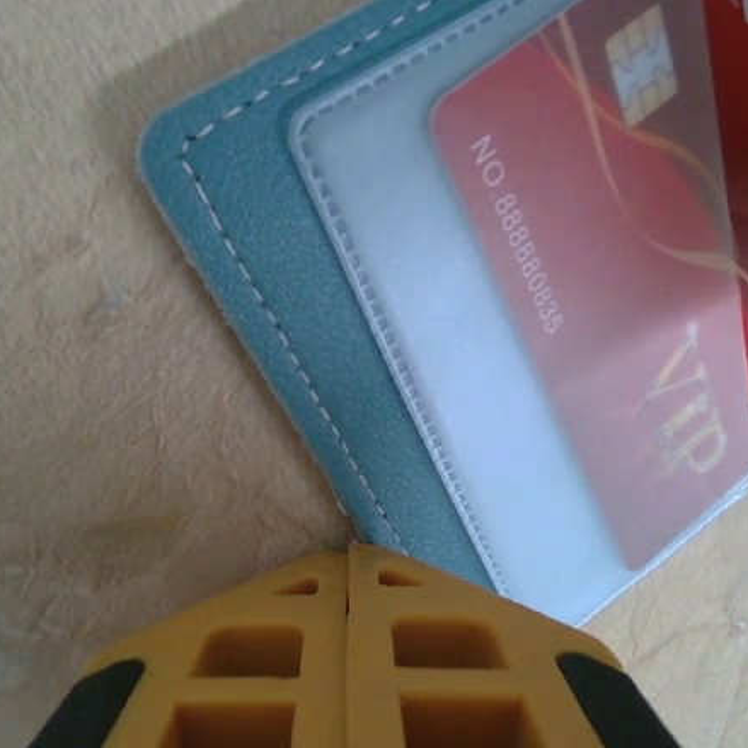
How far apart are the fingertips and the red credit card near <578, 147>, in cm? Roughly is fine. 6 cm
